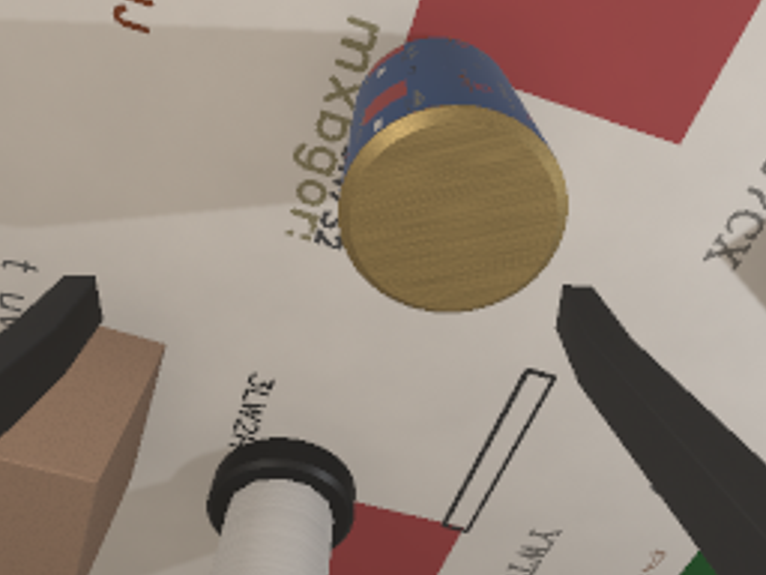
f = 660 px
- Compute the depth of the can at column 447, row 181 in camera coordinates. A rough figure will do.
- 20 centimeters
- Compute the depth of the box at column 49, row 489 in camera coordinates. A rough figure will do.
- 28 centimeters
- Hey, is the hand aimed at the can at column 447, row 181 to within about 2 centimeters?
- no
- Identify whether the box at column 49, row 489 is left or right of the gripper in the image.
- left
